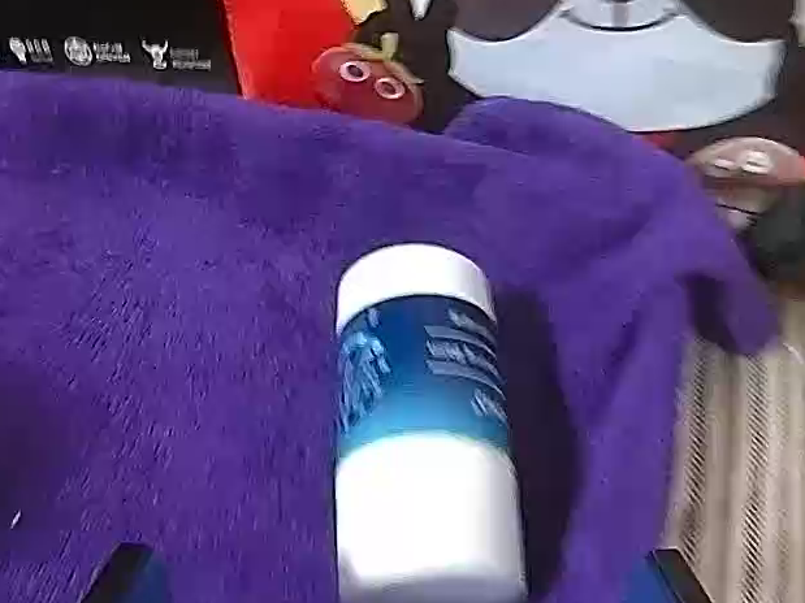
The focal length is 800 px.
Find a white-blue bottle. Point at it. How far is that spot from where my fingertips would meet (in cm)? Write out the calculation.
Where the fingertips would meet: at (406, 573), depth ≈ 12.9 cm
White-blue bottle: at (423, 439), depth ≈ 14.9 cm
Forward = object depth − fingertip depth = 14.9 − 12.9 = 2.0 cm
Right of the fingertips ≈ 0.3 cm
Down from the fingertips ≈ -2.0 cm
Straight-line distance = √(forward² + right² + down²) = √(2.0² + 0.3² + (-2.0)²) = 2.8 cm
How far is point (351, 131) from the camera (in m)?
0.20
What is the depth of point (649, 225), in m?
0.18
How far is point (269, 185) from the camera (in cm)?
21.4
